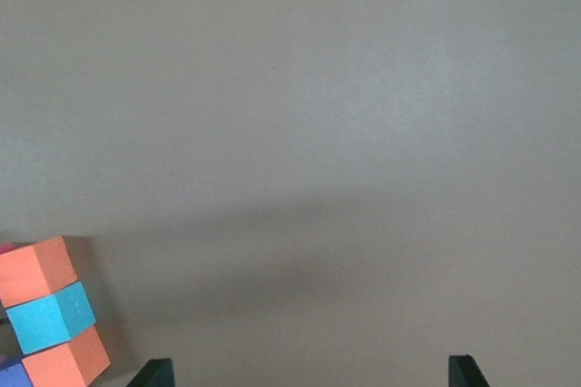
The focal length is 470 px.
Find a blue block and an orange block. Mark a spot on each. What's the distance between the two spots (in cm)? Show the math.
Blue block: pixel (45, 322), depth ≈ 54.6 cm
Orange block: pixel (60, 370), depth ≈ 55.1 cm
Difference across the image ≈ 6.1 cm
Depth difference = 55.1 − 54.6 = 0.5 cm
Straight-line distance = √(difference across the image² + depth difference²) = √(6.1² + 0.5²) = 6.1 cm
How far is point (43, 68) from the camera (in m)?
0.575
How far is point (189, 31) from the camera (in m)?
0.572
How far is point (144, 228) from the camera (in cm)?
59.7
